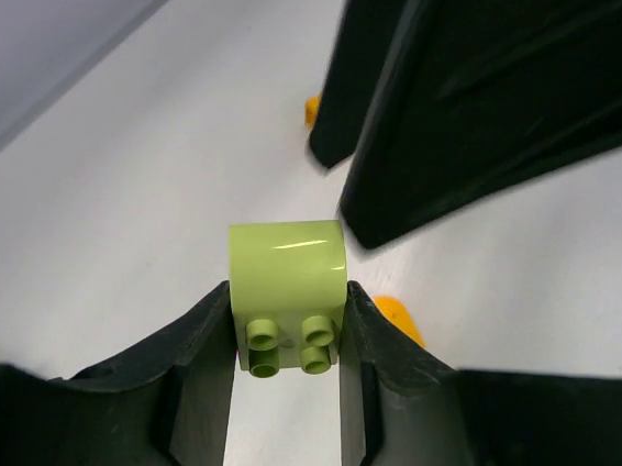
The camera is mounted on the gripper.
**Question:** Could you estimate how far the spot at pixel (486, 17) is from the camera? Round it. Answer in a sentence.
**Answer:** The distance between the lens and the spot at pixel (486, 17) is 3 in.

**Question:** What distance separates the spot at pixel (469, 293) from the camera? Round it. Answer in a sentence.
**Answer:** In this image, the depth of the spot at pixel (469, 293) is roughly 15 in.

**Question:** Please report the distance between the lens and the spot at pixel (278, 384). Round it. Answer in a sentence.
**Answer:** The spot at pixel (278, 384) lies at roughly 13 in from the camera.

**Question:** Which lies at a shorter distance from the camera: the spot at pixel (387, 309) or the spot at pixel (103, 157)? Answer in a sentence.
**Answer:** Between the spot at pixel (387, 309) and the spot at pixel (103, 157), the one closer to the camera is the spot at pixel (387, 309).

